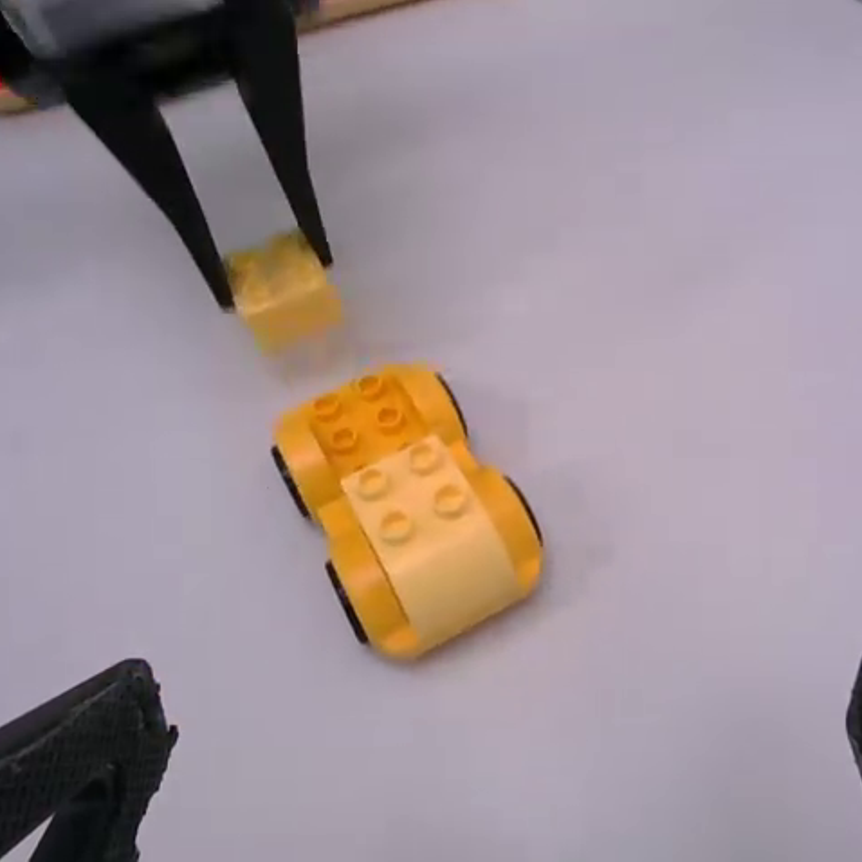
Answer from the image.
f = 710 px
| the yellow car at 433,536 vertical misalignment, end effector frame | down by 0.034 m |
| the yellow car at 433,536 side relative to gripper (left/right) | left |
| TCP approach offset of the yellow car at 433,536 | 0.089 m |
